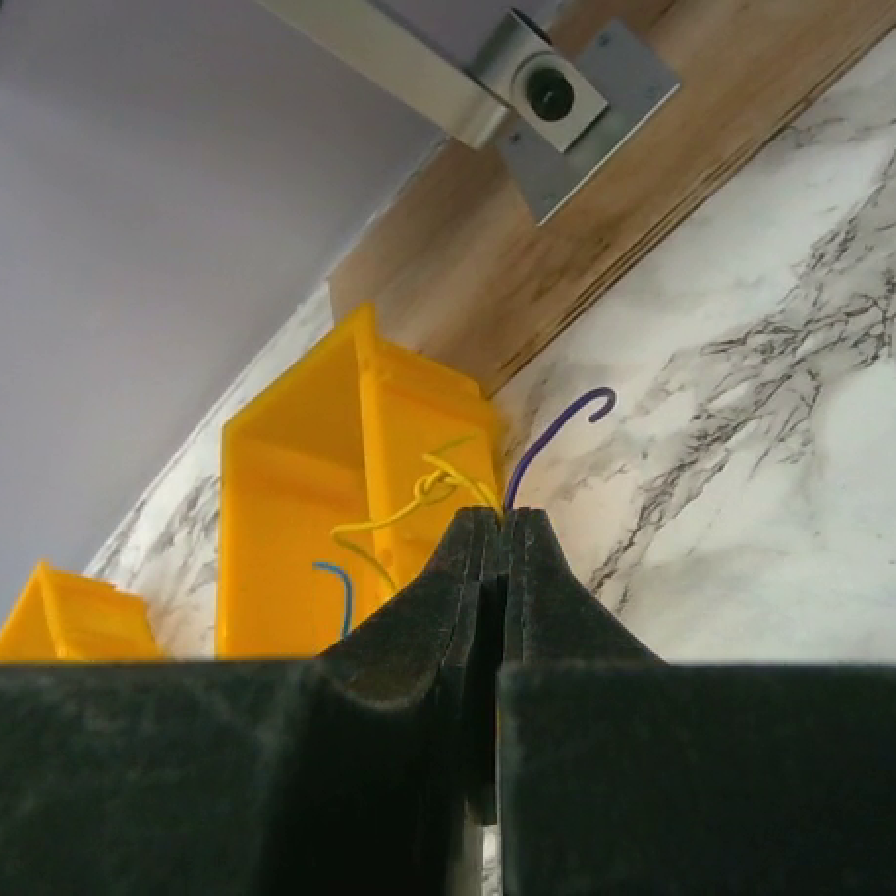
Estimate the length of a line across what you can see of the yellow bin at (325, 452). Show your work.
True size ≈ 14.5 cm
Edge pixels: (218, 602), (447, 369)
Size in pixels = √((447 − 218)² + (602 − 369)²) = 327 px
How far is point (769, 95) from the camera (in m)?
0.335
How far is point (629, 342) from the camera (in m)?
0.350
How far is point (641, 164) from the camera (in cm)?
37.4
